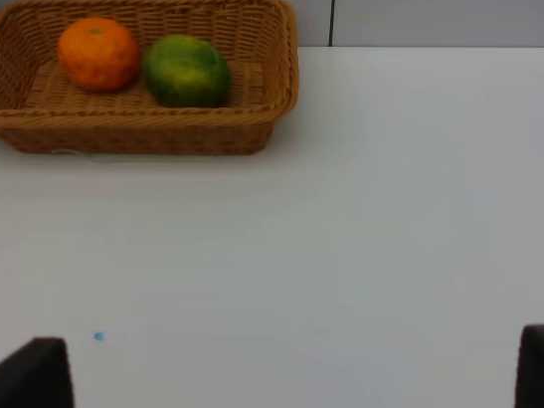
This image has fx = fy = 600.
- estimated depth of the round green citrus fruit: 52.6 cm.
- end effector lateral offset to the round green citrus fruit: Left: 7.9 cm.
